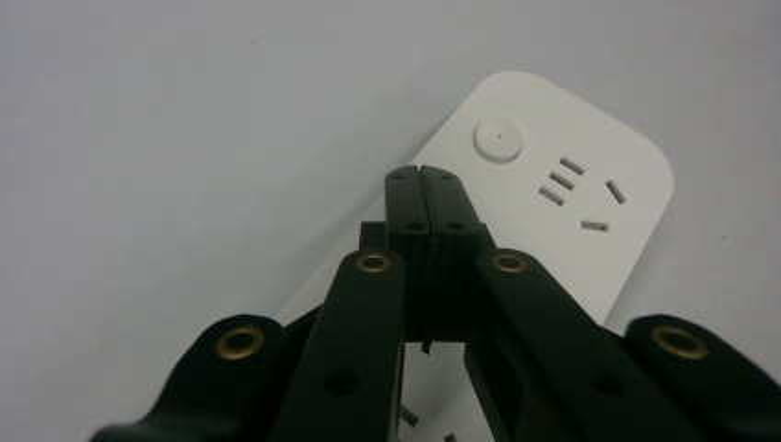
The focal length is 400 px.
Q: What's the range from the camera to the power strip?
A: Roughly 0.117 m
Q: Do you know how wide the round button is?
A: Roughly 0.014 m
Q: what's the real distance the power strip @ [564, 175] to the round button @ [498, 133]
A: Roughly 0.023 m
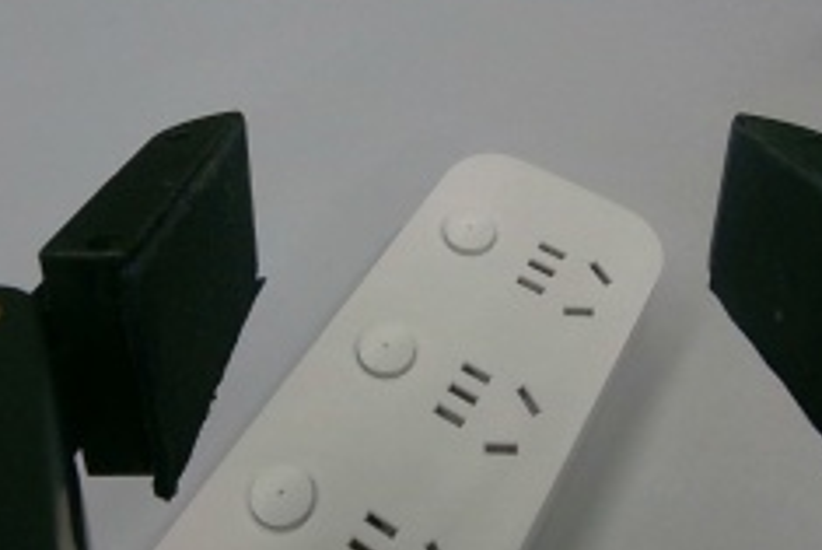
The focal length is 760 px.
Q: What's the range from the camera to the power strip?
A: Roughly 0.166 m
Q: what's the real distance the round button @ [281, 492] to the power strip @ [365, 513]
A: Roughly 0.019 m
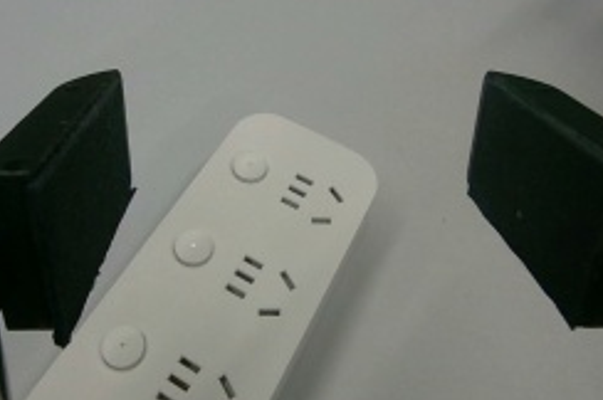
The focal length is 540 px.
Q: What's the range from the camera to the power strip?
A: Roughly 0.177 m
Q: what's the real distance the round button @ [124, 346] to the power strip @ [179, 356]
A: Roughly 0.018 m
